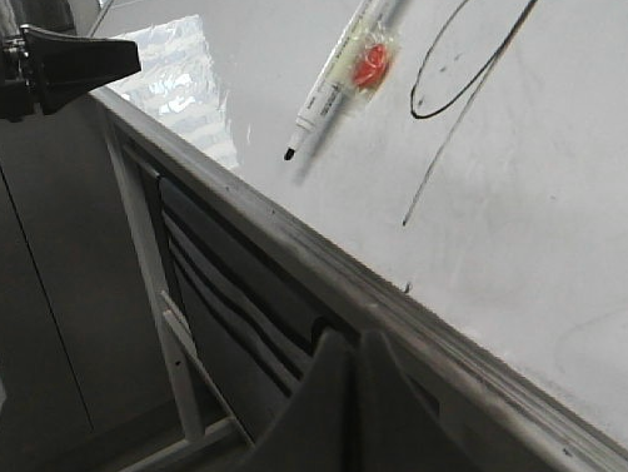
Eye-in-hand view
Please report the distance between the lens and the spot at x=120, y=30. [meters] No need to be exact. 0.79 m
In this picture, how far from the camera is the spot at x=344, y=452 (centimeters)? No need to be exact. 8 cm
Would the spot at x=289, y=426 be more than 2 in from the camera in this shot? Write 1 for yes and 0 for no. 1
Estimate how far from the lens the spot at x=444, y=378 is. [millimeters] 252 mm
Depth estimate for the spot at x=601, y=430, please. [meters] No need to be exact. 0.21 m
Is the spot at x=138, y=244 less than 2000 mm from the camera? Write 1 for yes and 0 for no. 1
